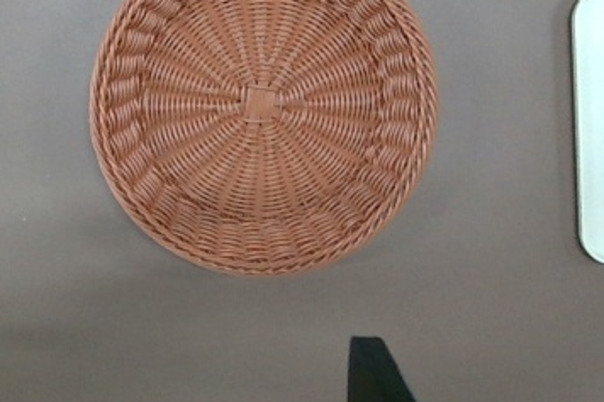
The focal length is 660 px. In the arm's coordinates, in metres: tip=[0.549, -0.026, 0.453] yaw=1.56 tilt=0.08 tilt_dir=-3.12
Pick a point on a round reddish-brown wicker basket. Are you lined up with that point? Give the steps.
Round reddish-brown wicker basket: at (263, 100)
Going straight down, the gripper lands at: (195, 150)
Offset right in the picture ~ 0.062 m
Offset up in the picture ~ 0.046 m
Picture right, in the arm's axes = (cos(yaw), sin(yaw)) = (cos(1.56), sin(1.56)) = (0.011, 1.000)
Picture up, in the arm's axes = (-sin(yaw), cos(yaw)) = (-1.000, 0.011)
Move = offset right * picture right + offset up * picture up = 0.062 * (0.011, 1.000) + 0.046 * (-1.000, 0.011) = (-0.045, 0.063) m
New position = tip + move = (0.549, -0.026) + (-0.045, 0.063) = (0.504, 0.037) m
Length of the move = sqrt((-0.045)**2 + 0.063**2) = 0.077 m
Lined up (within 0.02 m)? 0.077 >= 0.02, so no
